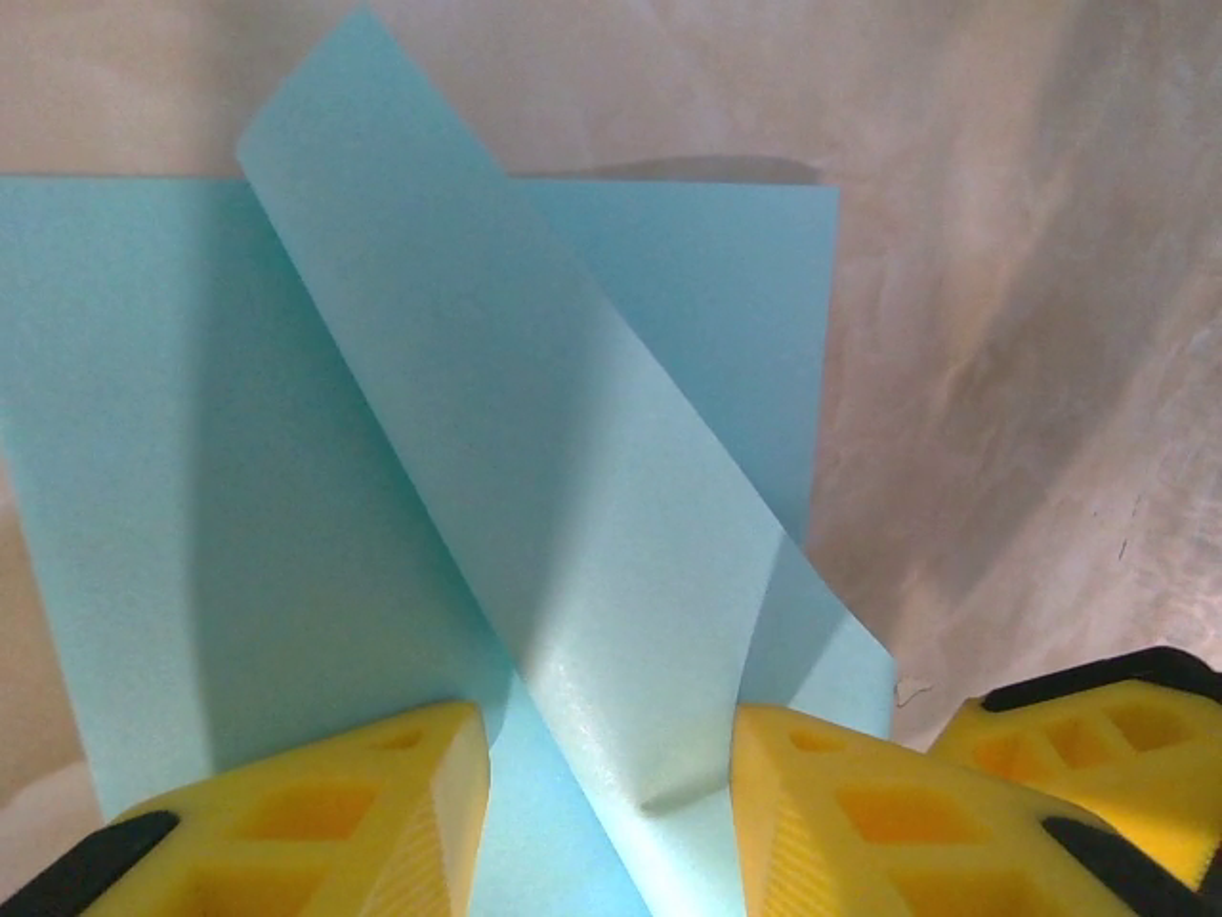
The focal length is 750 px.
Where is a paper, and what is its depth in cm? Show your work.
Location: (617, 549)
Edge pixels: (438, 525), (678, 390)
Apparent size = √((678 − 438)² + (525 − 390)²) = 275 px
Real size ≈ 2.9 cm
Distance = focal length × real size / apparent size = 750 × 2.9 / 275 = 7.9 cm
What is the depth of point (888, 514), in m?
0.140
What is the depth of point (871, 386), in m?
0.127
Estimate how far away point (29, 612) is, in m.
0.062
